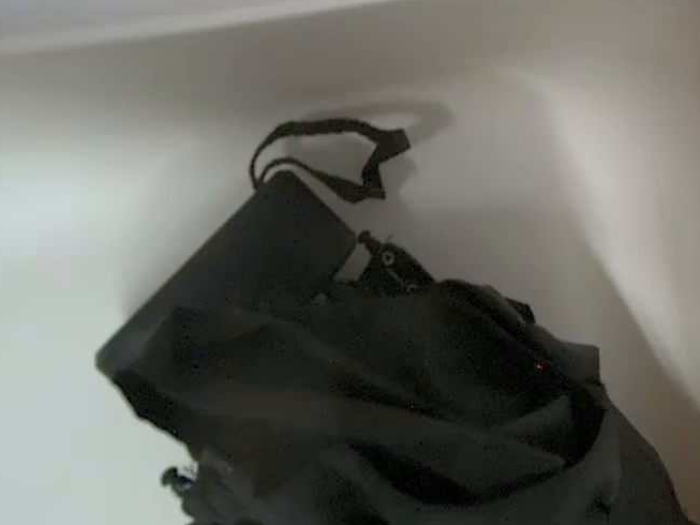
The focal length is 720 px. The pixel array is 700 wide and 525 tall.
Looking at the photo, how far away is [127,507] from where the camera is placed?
0.185 meters

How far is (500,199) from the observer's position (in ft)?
0.644

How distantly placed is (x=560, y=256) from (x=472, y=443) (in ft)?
0.270

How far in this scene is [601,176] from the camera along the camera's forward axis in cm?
20.0

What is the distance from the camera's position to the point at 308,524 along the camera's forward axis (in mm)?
131

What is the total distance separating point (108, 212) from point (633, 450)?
12.7 cm

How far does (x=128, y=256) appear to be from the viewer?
0.604 feet

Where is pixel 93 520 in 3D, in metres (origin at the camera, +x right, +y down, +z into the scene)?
(-0.053, 0.052, 0.184)

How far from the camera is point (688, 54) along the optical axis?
149 millimetres

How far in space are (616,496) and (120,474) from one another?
111 millimetres

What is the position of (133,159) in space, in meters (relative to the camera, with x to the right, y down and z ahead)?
(-0.047, -0.023, 0.184)

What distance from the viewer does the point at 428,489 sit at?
0.439 ft

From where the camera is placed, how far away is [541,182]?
0.198 meters

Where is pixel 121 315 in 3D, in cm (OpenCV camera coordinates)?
(-4.8, 1.0, 18.4)

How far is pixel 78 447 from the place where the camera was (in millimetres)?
184
